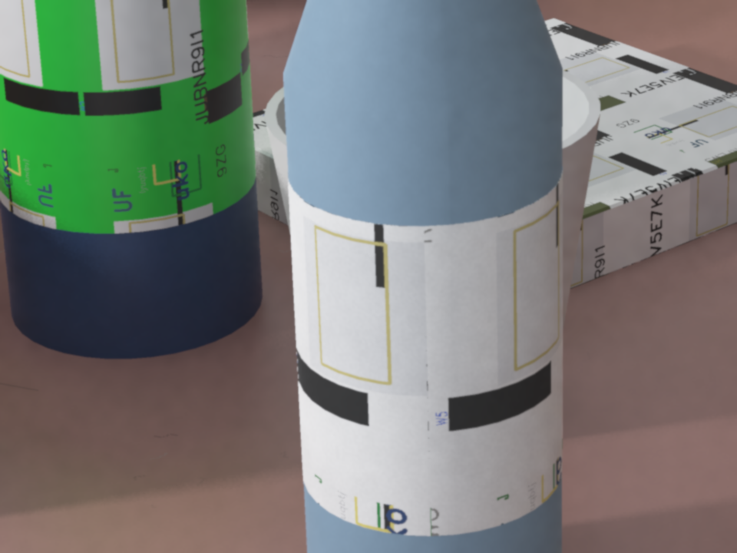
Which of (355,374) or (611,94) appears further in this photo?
(611,94)

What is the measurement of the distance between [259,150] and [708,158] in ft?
0.47

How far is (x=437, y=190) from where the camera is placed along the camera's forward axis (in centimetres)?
51.1

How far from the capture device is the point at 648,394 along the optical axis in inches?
27.01

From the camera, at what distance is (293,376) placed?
70.2cm

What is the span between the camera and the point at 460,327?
20.67 inches

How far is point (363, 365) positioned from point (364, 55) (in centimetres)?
6.9

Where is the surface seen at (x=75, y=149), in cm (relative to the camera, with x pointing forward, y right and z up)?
(68.8, -8.1, 3.5)

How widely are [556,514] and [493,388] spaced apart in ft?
0.16

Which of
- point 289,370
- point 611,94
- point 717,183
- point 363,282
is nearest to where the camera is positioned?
point 363,282

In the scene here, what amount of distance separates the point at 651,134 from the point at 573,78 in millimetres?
135

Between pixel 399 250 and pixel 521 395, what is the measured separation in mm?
47

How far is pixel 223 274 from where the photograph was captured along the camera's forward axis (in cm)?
71.8

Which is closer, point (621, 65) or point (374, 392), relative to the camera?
point (374, 392)

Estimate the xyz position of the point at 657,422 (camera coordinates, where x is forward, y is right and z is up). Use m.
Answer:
(0.672, 0.078, -0.039)

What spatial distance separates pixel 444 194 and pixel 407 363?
1.58 inches

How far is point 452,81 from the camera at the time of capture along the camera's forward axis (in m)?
0.50

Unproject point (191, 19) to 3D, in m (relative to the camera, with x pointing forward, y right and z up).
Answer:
(0.680, -0.049, 0.071)

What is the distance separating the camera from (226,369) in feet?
2.32

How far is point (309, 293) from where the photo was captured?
0.54m

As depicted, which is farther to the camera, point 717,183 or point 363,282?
point 717,183

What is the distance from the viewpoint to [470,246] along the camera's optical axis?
1.698 feet

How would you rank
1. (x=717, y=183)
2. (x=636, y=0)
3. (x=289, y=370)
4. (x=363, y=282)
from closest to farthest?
(x=363, y=282) → (x=289, y=370) → (x=717, y=183) → (x=636, y=0)
